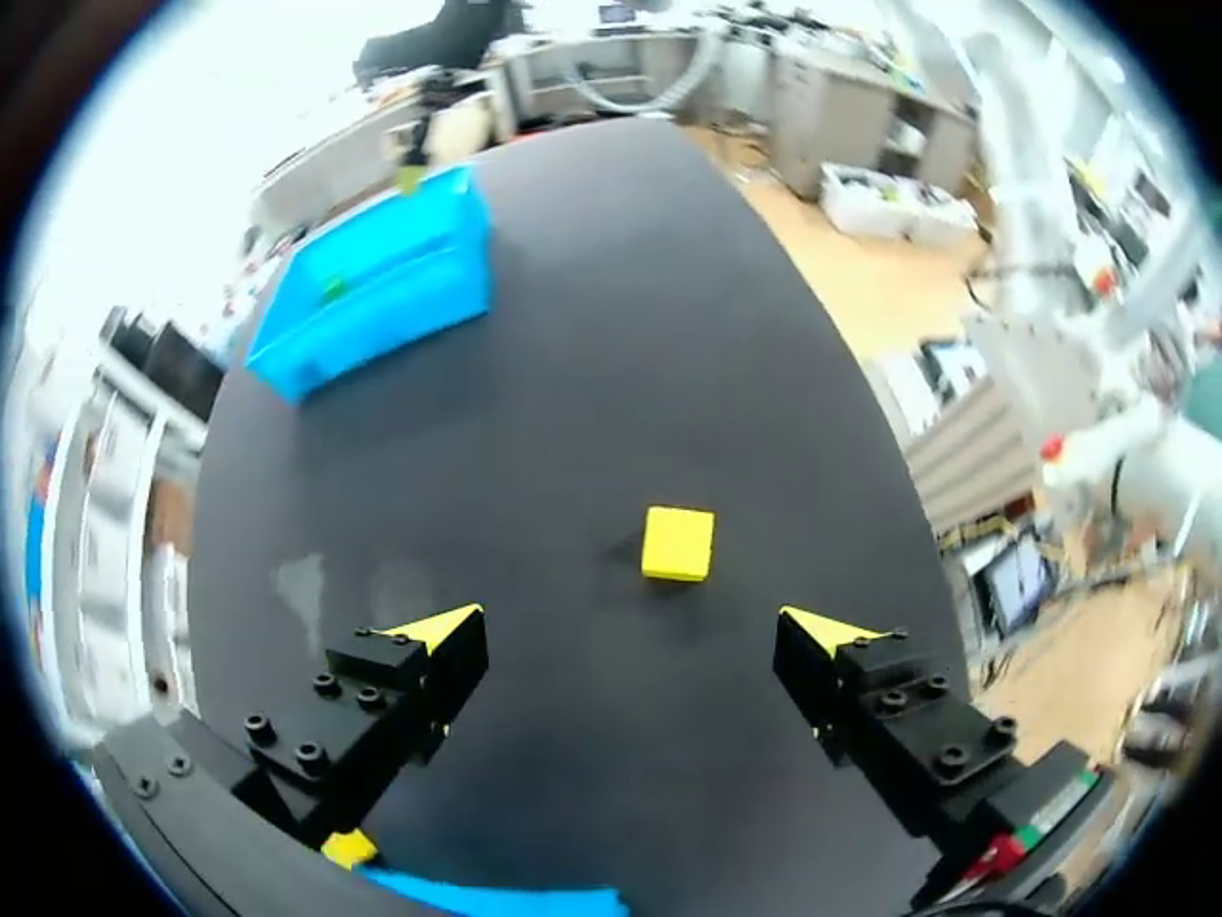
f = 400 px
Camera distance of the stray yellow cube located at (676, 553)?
7.1 in
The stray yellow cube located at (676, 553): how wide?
1.3 in
